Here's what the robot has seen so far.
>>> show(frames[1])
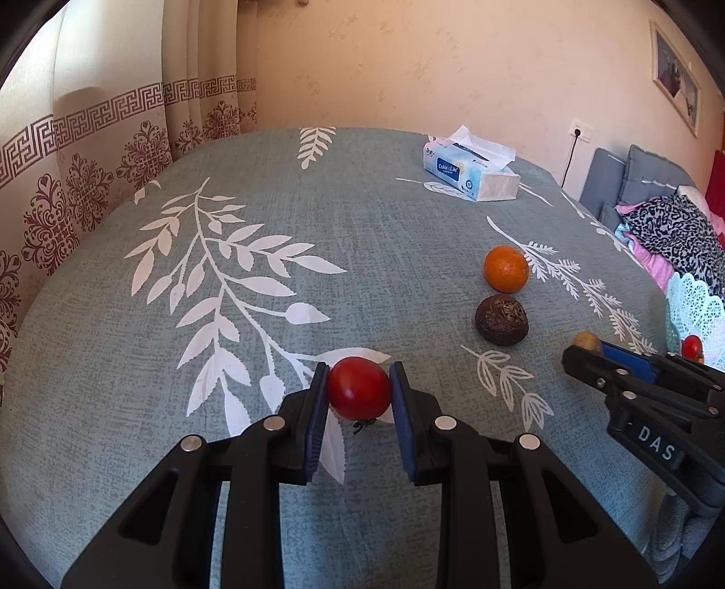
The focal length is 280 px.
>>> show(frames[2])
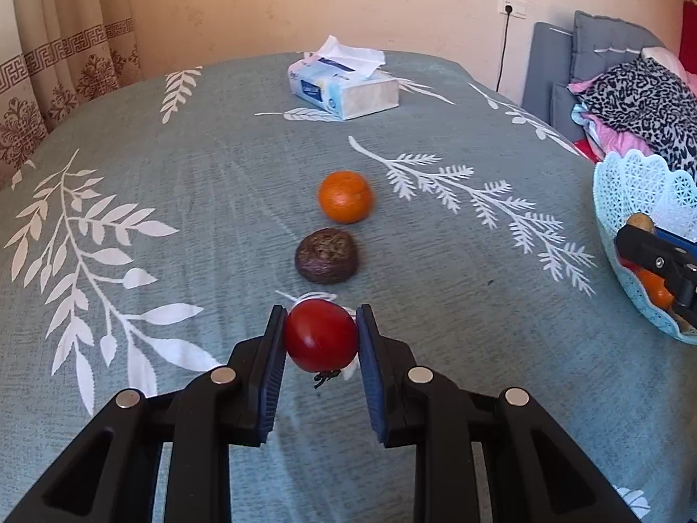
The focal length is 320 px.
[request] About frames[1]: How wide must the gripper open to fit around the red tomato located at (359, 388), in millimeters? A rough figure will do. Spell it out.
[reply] twenty-eight millimetres
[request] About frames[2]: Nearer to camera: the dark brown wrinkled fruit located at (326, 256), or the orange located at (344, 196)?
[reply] the dark brown wrinkled fruit
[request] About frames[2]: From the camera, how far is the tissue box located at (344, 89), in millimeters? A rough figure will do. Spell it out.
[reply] three hundred thirty-two millimetres
